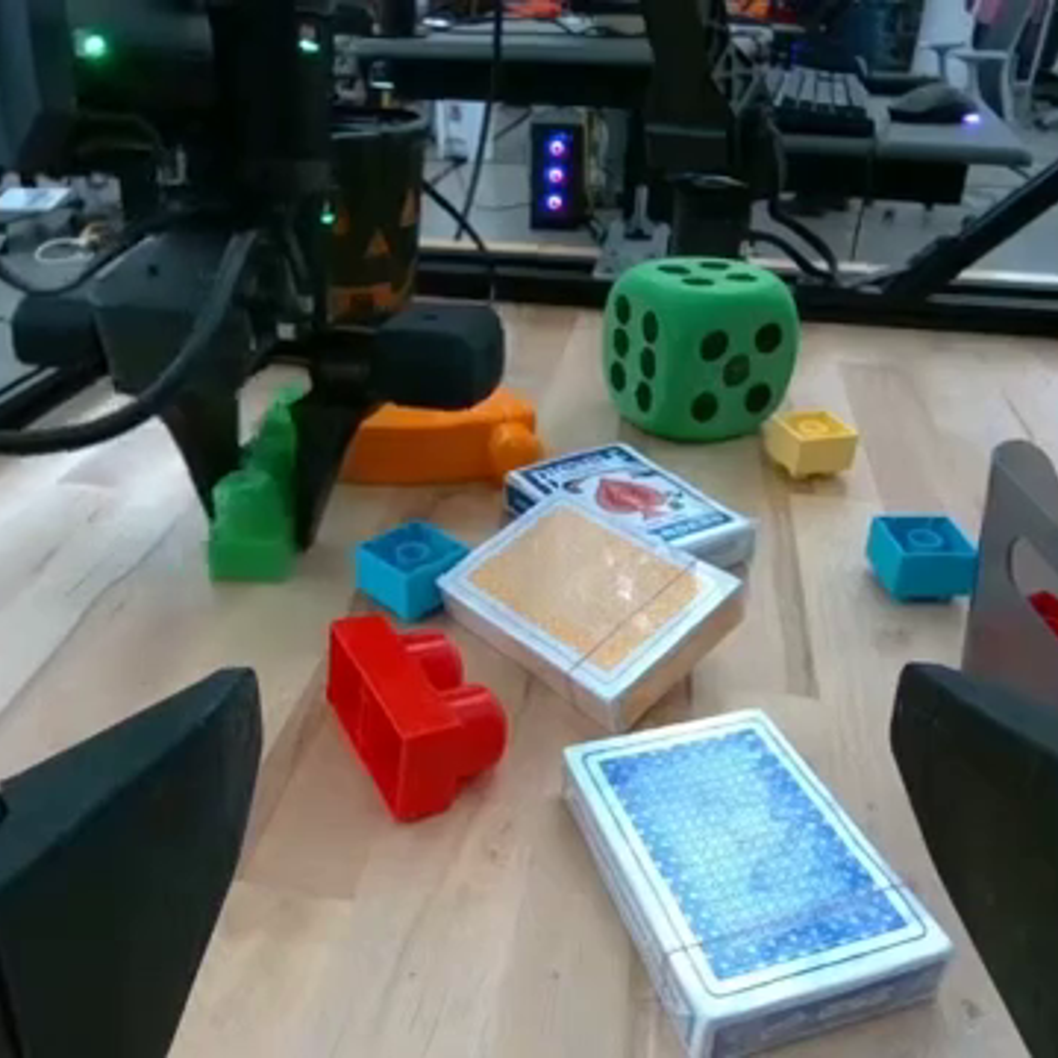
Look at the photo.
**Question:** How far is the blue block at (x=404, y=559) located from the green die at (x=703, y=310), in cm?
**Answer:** Around 21.3 cm

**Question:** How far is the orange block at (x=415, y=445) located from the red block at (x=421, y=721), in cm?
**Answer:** Around 20.7 cm

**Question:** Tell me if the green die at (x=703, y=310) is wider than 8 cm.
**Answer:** Yes

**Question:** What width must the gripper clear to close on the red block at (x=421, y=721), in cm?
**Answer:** Around 4.0 cm

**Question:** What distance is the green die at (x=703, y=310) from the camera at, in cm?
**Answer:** Around 47.4 cm

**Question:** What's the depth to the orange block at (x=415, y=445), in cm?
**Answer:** Around 46.0 cm

